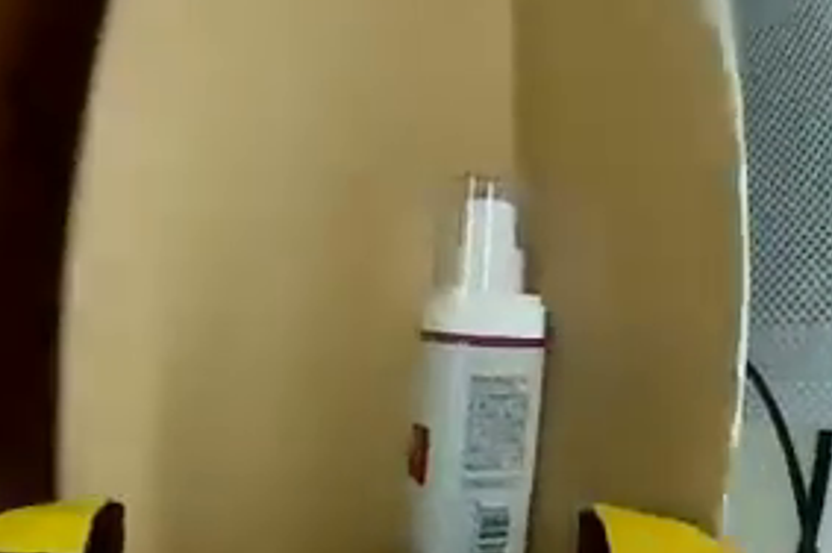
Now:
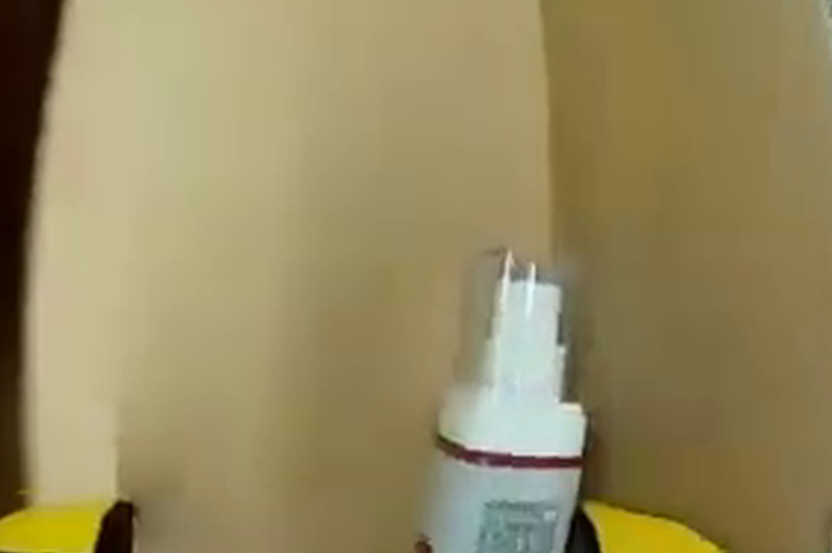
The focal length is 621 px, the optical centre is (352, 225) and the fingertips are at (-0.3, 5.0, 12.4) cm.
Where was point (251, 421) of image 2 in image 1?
[269, 338]
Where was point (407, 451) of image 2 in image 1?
[397, 353]
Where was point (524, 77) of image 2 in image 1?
[495, 47]
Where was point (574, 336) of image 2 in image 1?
[530, 247]
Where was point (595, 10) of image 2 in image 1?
out of view
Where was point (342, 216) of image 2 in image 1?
[341, 155]
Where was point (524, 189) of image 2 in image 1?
[492, 134]
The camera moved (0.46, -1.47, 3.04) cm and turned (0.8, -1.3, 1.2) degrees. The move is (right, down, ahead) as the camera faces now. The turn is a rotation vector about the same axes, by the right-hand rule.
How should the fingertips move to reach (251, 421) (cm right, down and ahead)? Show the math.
In image 1: (269, 338)
Lens distortion: too large to triangulate
Estimated depth ≈ 12.8 cm
Right of the camera ≈ -2.2 cm
Down from the camera ≈ 4.2 cm
Offset = (right, down, depth) - fingertips = (-2.2, 4.2, 12.8) - (-0.3, 5.0, 12.4) = (-1.9, -0.8, 0.4) cm
Would the fingertips close on that exact spot? yes
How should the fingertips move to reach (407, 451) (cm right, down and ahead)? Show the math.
In image 1: (397, 353)
Lens distortion: too large to triangulate
Estimated depth ≈ 13.3 cm
Right of the camera ≈ 1.2 cm
Down from the camera ≈ 5.1 cm
Offset = (right, down, depth) - fingertips = (1.2, 5.1, 13.3) - (-0.3, 5.0, 12.4) = (1.5, 0.1, 0.9) cm
Would the fingertips close on that exact spot? maybe
